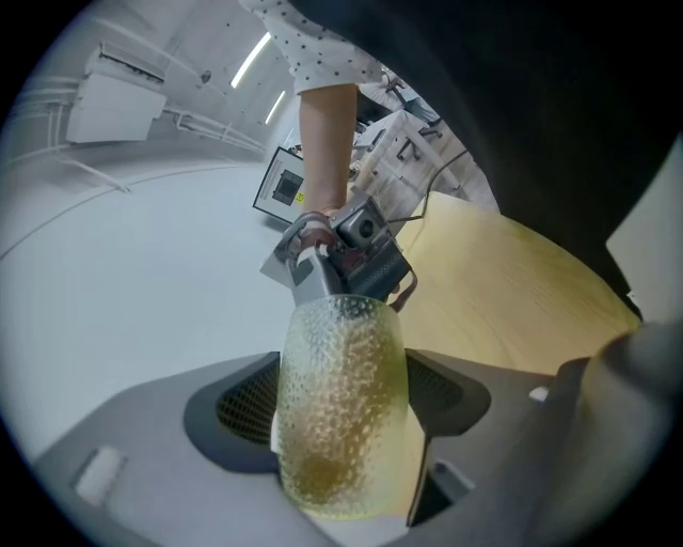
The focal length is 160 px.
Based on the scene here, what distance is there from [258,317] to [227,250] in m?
0.365

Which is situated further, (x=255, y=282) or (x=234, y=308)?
(x=255, y=282)

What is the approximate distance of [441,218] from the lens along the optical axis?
1.098 ft

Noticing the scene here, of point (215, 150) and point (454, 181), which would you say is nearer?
point (454, 181)

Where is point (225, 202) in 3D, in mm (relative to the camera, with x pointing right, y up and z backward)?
(-794, 489, -914)

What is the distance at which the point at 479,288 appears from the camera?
0.734ft

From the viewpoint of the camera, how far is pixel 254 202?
0.884m

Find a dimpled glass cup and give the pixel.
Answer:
[343,406]

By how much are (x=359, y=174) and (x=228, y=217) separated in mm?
805

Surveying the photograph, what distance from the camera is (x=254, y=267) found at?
0.660 meters

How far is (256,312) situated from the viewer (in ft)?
1.661

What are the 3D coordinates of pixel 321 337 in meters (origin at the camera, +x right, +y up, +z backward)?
(-0.009, -0.028, -0.067)

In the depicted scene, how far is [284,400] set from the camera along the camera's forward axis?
0.066 meters

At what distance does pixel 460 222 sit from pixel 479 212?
4.6cm

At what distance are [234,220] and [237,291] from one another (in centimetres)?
55.1

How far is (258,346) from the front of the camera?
424mm

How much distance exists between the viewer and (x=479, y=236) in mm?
246

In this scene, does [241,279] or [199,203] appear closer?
[241,279]
